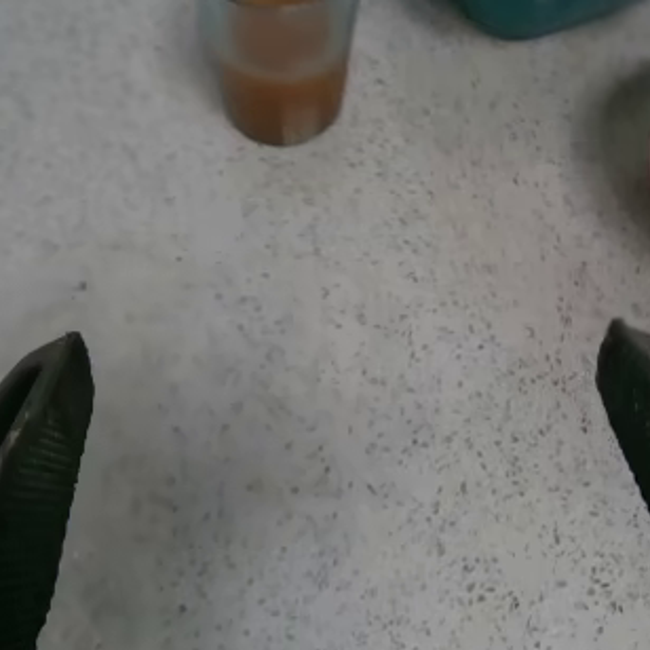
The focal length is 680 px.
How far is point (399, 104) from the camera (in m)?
0.405
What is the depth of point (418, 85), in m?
0.409
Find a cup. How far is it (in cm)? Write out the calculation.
Position in the image: (279, 62)
Edge pixels: (218, 72), (347, 72)
Size in the image = 347 − 218 = 129 px
Physical size ≈ 6.7 cm
Distance from the camera = focal length × physical size / size in the image = 680 × 6.7 / 129 = 35.3 cm
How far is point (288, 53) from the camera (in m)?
0.321
